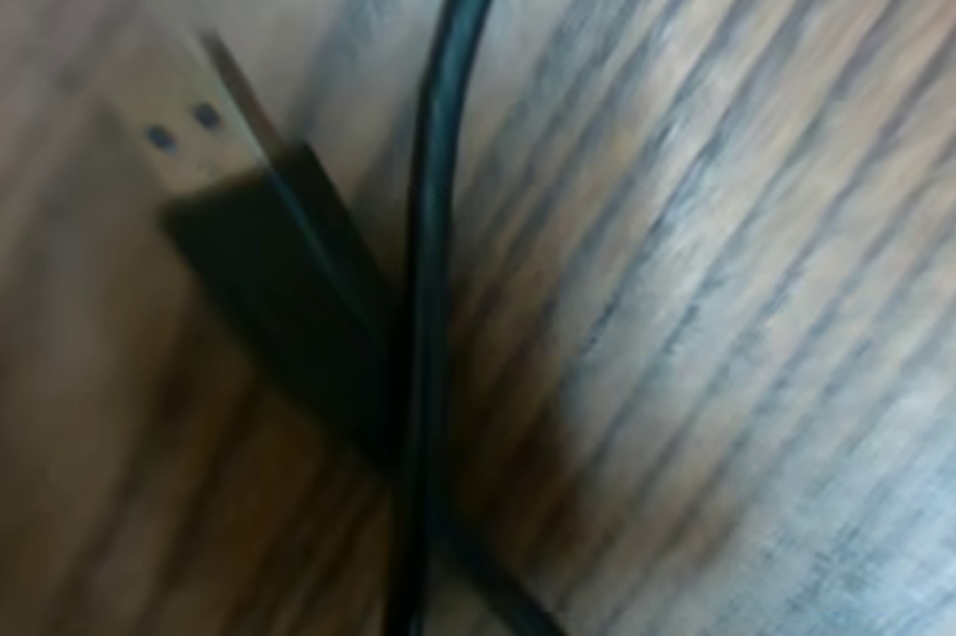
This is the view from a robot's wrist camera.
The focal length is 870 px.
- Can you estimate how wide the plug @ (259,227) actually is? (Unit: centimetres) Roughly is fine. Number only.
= 2
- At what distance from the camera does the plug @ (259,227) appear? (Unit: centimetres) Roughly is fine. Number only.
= 10
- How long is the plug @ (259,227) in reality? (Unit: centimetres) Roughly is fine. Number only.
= 5
